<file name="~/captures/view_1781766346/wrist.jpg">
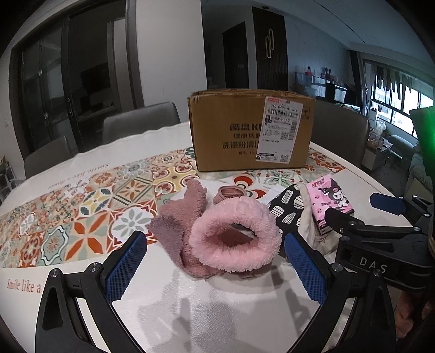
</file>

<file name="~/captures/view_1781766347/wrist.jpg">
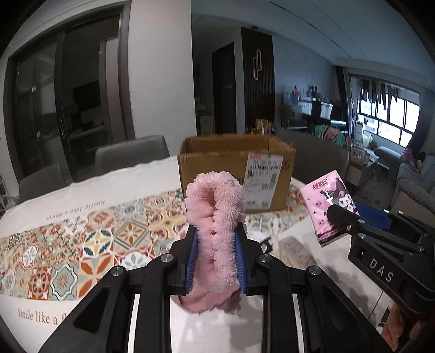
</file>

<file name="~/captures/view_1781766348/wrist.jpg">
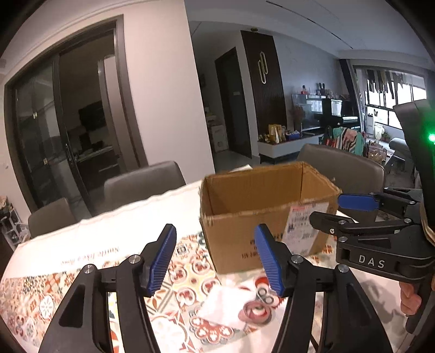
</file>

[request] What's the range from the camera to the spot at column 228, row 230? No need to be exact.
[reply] Depth: 23 centimetres.
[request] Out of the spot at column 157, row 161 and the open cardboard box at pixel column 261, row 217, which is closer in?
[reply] The open cardboard box at pixel column 261, row 217 is closer to the camera.
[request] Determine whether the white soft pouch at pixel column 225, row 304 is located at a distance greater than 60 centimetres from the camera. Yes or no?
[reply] no
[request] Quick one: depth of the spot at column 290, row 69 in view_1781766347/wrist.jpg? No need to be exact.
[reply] Approximately 246 centimetres.
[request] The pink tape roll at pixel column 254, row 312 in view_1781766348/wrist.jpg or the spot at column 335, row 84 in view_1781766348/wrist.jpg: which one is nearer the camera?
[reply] The pink tape roll at pixel column 254, row 312 in view_1781766348/wrist.jpg is nearer.
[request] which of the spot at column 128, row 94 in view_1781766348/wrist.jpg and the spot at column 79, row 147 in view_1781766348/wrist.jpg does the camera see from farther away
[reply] The spot at column 79, row 147 in view_1781766348/wrist.jpg is deeper.
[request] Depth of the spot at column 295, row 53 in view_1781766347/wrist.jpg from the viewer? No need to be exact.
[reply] About 230 centimetres from the camera.
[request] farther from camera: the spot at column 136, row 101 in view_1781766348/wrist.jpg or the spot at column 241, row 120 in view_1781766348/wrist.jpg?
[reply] The spot at column 241, row 120 in view_1781766348/wrist.jpg is further.
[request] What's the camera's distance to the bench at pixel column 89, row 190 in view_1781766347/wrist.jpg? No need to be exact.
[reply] Estimated at 51 centimetres.
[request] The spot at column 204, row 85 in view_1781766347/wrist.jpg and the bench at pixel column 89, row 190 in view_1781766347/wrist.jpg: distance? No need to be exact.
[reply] ~377 centimetres
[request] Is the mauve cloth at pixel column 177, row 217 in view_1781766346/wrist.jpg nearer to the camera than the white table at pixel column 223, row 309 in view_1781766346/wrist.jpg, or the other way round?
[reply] The white table sits closer.
